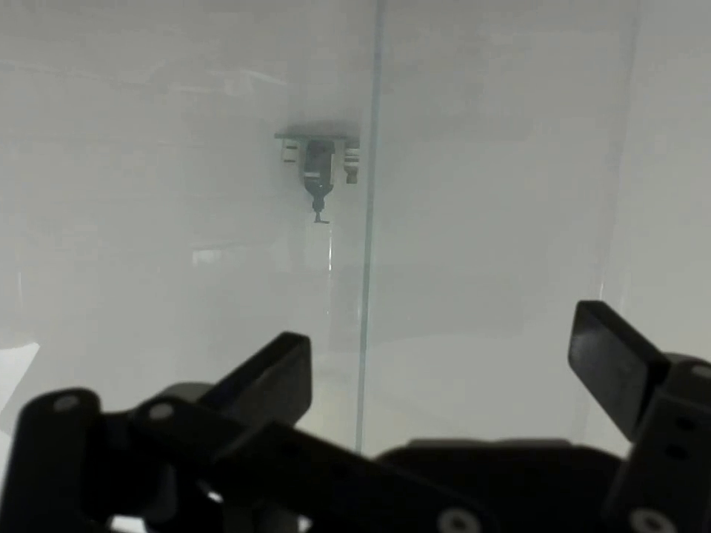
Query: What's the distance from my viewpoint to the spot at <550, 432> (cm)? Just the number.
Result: 113.6
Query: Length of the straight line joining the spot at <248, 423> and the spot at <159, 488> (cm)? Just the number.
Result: 2.6
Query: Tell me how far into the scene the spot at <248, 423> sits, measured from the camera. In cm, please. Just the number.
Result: 9.7
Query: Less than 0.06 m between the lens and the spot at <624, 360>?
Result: no
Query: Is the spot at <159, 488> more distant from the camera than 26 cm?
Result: no
